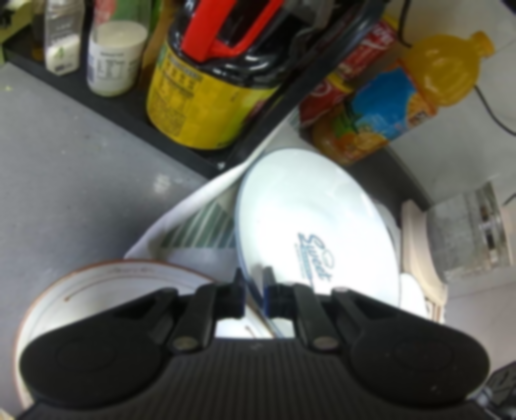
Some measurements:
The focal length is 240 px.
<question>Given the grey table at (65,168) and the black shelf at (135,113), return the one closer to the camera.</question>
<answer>Should be the grey table.</answer>
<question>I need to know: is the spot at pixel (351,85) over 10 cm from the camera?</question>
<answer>yes</answer>
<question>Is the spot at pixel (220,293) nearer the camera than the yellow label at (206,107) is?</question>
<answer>yes</answer>
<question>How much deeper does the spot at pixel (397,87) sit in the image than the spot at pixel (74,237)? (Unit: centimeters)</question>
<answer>Approximately 5.2 cm.</answer>
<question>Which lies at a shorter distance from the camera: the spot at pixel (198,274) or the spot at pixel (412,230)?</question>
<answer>the spot at pixel (198,274)</answer>
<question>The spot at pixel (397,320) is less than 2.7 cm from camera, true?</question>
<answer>no</answer>
